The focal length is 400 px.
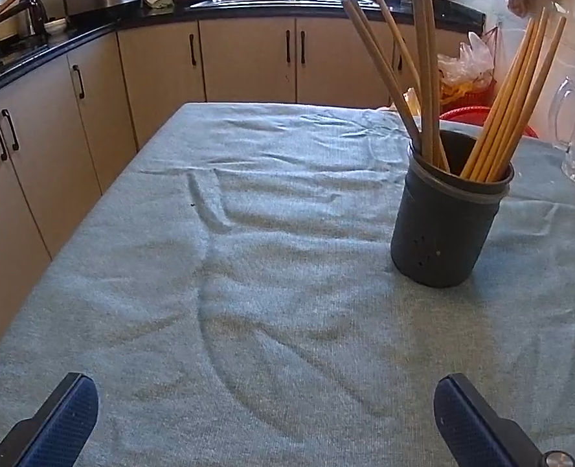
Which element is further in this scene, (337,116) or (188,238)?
(337,116)

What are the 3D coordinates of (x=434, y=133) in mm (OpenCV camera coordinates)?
(100, -69, 251)

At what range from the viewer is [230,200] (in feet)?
1.27

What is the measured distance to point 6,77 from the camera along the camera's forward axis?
82.2 cm

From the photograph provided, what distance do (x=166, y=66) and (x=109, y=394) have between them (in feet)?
4.95

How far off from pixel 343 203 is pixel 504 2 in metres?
1.18

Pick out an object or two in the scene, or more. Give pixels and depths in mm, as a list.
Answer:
- blue tablecloth (270, 284): 300 mm
- holder (449, 219): 262 mm

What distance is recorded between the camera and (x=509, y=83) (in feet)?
0.86

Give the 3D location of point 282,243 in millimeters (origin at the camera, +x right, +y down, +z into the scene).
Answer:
(-4, 9, 337)

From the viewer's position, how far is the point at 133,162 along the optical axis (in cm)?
45.2

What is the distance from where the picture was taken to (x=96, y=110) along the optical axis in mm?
1315

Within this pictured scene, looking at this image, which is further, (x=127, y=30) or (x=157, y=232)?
(x=127, y=30)

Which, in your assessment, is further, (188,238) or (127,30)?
(127,30)

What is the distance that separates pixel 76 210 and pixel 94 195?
0.13 m

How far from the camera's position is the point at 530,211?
392 mm

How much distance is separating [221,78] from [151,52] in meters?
0.31

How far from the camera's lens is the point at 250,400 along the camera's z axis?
8.76 inches

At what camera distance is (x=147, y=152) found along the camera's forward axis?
46.8 cm
